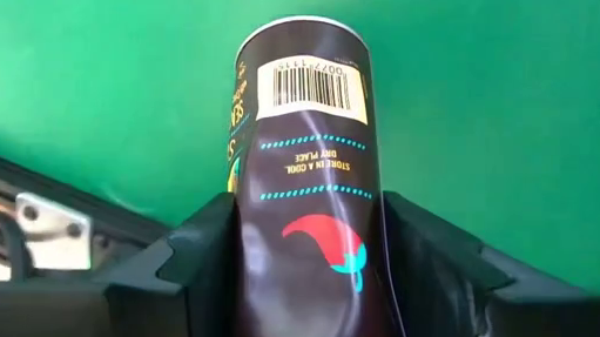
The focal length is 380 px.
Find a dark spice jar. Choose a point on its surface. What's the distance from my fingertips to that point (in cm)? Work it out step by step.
Where the fingertips would meet: pixel (298, 211), depth ≈ 11.0 cm
Dark spice jar: pixel (302, 142), depth ≈ 9.4 cm
Forward = object depth - fingertip depth = 9.4 - 11.0 = -1.6 cm
Right of the fingertips ≈ 0.0 cm
Down from the fingertips ≈ -2.0 cm
Distance = √(forward² + right² + down²) = √((-1.6)² + 0.0² + (-2.0)²) = 2.6 cm
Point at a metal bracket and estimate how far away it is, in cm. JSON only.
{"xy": [56, 227], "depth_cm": 22.1}
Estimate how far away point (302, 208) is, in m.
0.09
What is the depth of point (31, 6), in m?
0.20
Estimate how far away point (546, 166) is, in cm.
16.1
